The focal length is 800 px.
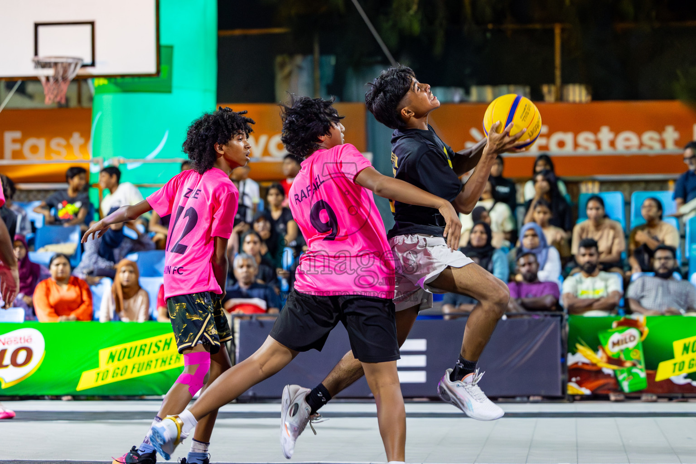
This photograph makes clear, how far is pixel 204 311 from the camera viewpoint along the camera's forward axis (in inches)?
190

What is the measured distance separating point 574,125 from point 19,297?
34.4 ft

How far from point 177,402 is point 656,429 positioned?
4600 mm

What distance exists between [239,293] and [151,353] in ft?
4.71

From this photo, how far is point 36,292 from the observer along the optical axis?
10.9m

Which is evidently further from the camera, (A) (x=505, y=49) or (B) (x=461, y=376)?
(A) (x=505, y=49)

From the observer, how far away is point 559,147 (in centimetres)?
1547

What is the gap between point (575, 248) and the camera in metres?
11.7

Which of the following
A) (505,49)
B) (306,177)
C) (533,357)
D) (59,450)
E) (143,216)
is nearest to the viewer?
(306,177)

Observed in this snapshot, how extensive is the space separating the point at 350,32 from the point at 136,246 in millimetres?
7103

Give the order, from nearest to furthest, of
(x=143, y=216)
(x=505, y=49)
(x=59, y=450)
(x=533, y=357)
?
(x=59, y=450) → (x=533, y=357) → (x=143, y=216) → (x=505, y=49)

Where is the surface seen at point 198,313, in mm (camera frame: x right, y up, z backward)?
(-898, -488, -4797)

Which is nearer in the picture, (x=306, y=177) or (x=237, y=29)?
(x=306, y=177)

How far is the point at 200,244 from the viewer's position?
4898 millimetres

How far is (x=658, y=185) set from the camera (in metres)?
15.1

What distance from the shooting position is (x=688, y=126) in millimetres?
15367

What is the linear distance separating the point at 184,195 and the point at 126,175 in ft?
35.1

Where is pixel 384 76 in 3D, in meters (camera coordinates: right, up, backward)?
(0.22, 0.94, -4.86)

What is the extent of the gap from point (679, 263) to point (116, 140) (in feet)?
34.2

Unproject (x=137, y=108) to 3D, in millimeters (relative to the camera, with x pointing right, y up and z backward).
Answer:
(-4099, 2405, -15570)

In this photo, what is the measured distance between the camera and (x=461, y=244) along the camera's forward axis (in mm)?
11836

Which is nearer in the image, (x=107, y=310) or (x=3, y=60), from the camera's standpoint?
(x=107, y=310)

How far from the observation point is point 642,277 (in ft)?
35.0
